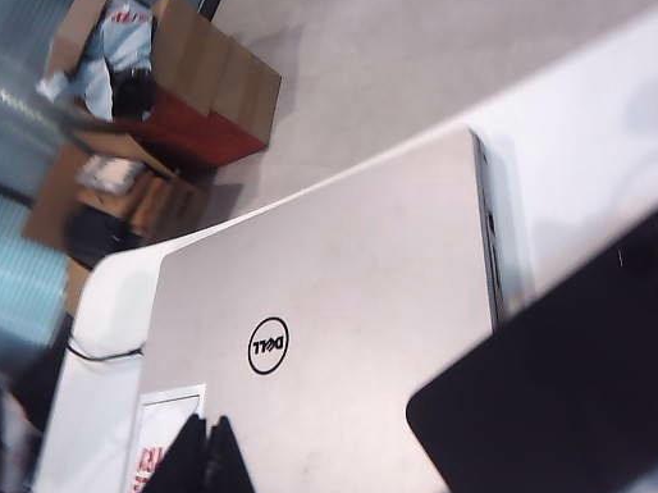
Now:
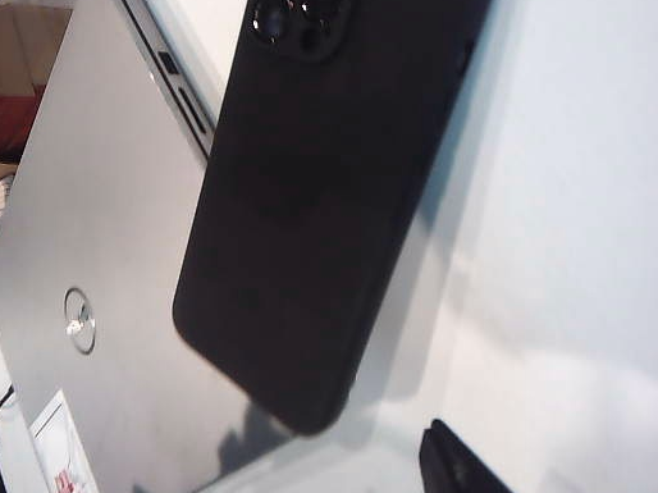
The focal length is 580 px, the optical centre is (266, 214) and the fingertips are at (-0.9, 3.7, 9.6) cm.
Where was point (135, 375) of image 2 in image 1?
[307, 418]
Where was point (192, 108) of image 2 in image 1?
[496, 264]
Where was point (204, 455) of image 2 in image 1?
out of view
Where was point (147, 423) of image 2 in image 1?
[298, 459]
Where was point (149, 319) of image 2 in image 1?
[356, 386]
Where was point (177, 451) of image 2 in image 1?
out of view
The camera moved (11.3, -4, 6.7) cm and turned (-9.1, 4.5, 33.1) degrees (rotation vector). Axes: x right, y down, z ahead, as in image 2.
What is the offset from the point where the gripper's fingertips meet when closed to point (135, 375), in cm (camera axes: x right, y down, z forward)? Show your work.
Match in image 1: (307, 418)
Lens distortion: small
Corrected for the turn = (307, 418) rotated by (9.1, -4.5, -33.1) degrees = (338, 283)
Shift in x = 338 − 135 = 203 px
Pixels from centre = 338 − 266 = 72 px
Depth = (focal length × move right − pixels from centre × move ahead) / shift = (580 × 11.3 − 72 × 6.7) / 203 = (6554 − 482.4) / 203 = 6071.6 / 203 = 29.9 cm
Right of the camera = (x − centre x) × depth / focal length = (135 − 266) × 29.9 / 580 = -6.8 cm
Down from the camera = (y − centre y) × depth / focal length = (375 − 214) × 29.9 / 580 = 8.3 cm
From the fingertips = (right, down, depth) − fingertips = (-6.8, 8.3, 29.9) − (-0.9, 3.7, 9.6) = (-5.9, 4.6, 20.3) cm
Would closing now pinch that exact spot? no
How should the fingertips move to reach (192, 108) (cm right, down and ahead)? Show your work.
Match in image 1: (496, 264)
Lens distortion: small
Corrected for the turn = (496, 264) rotated by (9.1, -4.5, -33.1) degrees = (415, 57)
Shift in x = 415 − 192 = 223 px
Pixels from centre = 415 − 266 = 149 px
Depth = (focal length × move right − pixels from centre × move ahead) / shift = (580 × 11.3 − 149 × 6.7) / 223 = (6554 − 998.3) / 223 = 5555.7 / 223 = 24.9 cm
Right of the camera = (x − centre x) × depth / focal length = (192 − 266) × 24.9 / 580 = -3.2 cm
Down from the camera = (y − centre y) × depth / focal length = (108 − 214) × 24.9 / 580 = -4.6 cm
From the fingertips = (right, down, depth) − fingertips = (-3.2, -4.6, 24.9) − (-0.9, 3.7, 9.6) = (-2.3, -8.3, 15.3) cm
Would closing now pinch that exact spot? no
